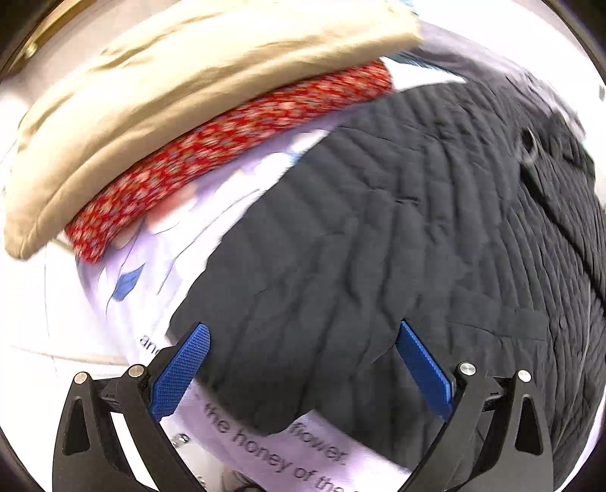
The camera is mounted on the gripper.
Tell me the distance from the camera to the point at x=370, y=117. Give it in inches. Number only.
8.4
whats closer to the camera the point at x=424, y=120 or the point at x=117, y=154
point at x=117, y=154
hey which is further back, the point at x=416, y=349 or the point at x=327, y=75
point at x=327, y=75
